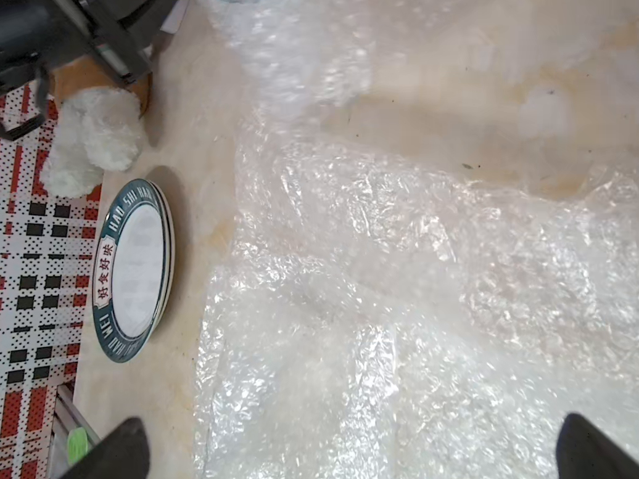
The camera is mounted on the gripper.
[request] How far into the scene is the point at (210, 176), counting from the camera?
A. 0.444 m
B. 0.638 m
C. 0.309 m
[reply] A
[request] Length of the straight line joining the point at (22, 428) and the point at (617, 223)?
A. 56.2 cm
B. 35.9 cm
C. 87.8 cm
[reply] C
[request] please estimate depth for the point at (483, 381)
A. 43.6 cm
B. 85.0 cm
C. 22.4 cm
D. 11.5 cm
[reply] C
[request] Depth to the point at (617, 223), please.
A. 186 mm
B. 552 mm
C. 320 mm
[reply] A
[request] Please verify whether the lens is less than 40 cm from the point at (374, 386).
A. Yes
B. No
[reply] A
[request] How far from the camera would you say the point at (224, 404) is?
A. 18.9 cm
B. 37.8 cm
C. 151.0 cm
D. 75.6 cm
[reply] B
